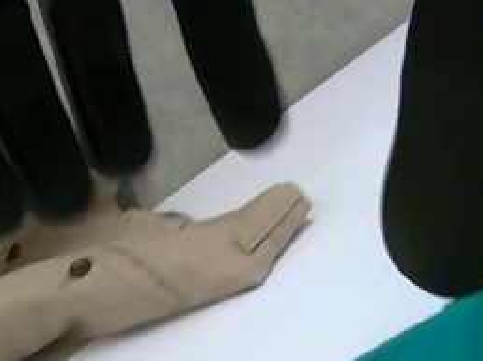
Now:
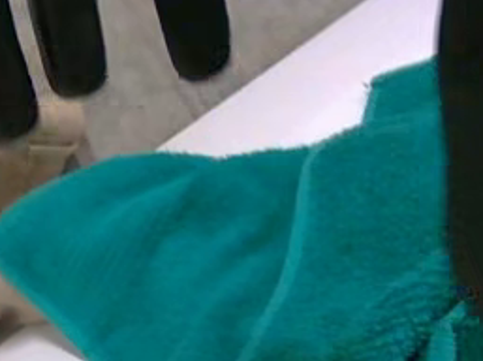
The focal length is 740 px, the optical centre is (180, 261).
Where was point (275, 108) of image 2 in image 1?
[322, 129]
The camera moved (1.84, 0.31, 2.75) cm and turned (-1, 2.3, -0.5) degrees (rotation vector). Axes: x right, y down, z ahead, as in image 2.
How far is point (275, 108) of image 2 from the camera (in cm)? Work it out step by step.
Match in image 1: (322, 129)
Lens distortion: small
Corrected for the turn = (322, 129) rotated by (1, -2.3, 0.5) degrees = (293, 118)
Shift in x = 293 − 275 = 18 px
Pixels from centre = 293 − 180 = 113 px
Depth = (focal length × move right − pixels from centre × move ahead) / shift = (740 × 1.84 − 113 × 2.75) / 18 = (1361.6 − 310.75) / 18 = 1050.85 / 18 = 58.4 cm
